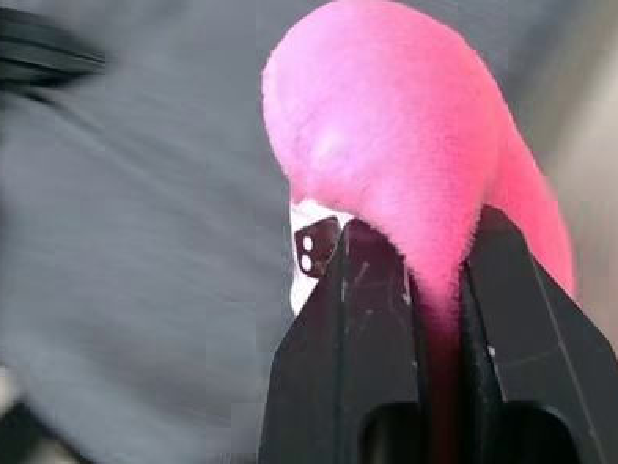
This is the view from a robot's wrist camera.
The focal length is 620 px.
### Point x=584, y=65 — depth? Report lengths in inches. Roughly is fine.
7 in, roughly.

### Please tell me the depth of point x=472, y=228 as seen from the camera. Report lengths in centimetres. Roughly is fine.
About 7 cm from the camera.

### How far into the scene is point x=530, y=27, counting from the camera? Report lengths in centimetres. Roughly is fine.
Estimated at 17 cm.

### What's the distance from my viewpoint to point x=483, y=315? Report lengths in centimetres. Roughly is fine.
The camera is 6 cm from point x=483, y=315.

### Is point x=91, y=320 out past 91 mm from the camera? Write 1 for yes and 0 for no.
1

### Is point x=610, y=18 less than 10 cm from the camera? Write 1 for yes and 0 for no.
0

